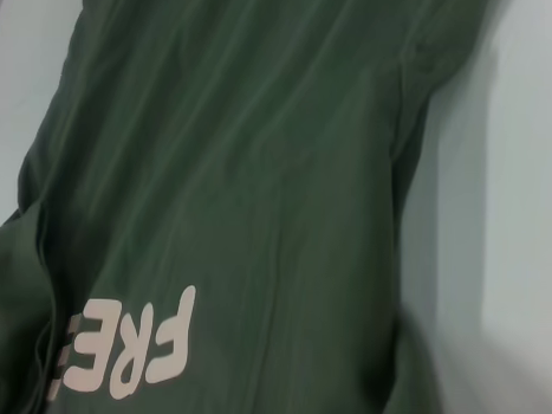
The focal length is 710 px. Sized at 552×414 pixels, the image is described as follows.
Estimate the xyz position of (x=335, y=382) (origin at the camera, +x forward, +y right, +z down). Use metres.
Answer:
(0.251, 0.021, 0.061)

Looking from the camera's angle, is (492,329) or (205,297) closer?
(492,329)

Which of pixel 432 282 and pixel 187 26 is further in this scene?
pixel 187 26

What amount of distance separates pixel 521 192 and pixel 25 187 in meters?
0.468

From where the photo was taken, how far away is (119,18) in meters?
0.576

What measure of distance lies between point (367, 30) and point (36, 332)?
0.280 m

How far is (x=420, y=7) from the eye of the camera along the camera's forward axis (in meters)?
0.309

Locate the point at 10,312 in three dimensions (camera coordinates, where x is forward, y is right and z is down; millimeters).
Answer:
(450, -169, 67)

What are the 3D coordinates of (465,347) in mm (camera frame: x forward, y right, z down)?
(232, 60, 45)

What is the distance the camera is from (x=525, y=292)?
224mm

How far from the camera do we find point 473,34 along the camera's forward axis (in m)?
0.284

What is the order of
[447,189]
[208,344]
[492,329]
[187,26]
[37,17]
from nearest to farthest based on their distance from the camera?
[492,329]
[447,189]
[208,344]
[187,26]
[37,17]

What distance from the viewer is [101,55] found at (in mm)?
573

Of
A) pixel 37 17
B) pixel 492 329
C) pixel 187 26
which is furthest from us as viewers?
pixel 37 17

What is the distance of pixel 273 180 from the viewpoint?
1.111 ft

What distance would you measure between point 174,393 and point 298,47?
0.183 metres

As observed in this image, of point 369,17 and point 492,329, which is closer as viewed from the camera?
point 492,329

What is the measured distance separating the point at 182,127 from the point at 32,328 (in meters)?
0.160

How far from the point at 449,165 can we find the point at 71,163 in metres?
0.358

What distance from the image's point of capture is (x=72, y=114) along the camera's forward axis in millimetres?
564

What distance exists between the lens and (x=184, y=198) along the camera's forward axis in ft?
1.310

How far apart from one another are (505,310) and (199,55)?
0.958 feet

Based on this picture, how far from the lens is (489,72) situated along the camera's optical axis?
0.888 feet
